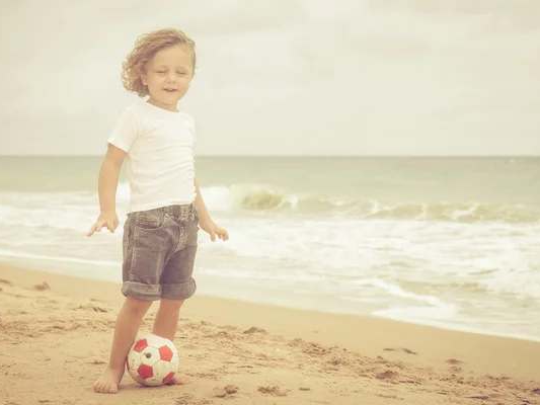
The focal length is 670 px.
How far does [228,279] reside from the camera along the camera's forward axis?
7.83m

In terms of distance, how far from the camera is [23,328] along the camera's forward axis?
4.63 metres

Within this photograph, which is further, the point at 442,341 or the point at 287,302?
the point at 287,302

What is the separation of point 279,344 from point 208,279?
2987 mm

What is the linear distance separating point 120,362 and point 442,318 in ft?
12.1

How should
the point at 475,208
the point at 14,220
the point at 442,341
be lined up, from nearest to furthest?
the point at 442,341, the point at 14,220, the point at 475,208

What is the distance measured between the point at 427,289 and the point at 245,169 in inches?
1547

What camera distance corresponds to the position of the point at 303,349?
4830mm

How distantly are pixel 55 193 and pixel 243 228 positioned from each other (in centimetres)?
1612

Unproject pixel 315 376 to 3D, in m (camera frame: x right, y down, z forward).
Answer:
(0.26, 1.01, 3.89)

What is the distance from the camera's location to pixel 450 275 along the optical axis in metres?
7.98

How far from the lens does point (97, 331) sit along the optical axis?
4.70 metres

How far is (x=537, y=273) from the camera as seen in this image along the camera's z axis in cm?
784

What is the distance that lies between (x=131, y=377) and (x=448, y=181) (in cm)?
2871

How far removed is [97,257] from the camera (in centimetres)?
942

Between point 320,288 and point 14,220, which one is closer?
point 320,288

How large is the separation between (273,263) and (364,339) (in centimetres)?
346

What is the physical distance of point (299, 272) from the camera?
825 cm

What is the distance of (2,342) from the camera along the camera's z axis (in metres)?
4.20

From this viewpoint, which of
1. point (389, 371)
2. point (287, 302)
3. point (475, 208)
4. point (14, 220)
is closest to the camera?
point (389, 371)

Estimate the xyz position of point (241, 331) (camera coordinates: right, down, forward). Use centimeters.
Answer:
(-23, 103, 533)

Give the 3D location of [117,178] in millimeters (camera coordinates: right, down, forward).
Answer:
(-736, -114, 3222)

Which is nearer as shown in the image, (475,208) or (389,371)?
(389,371)
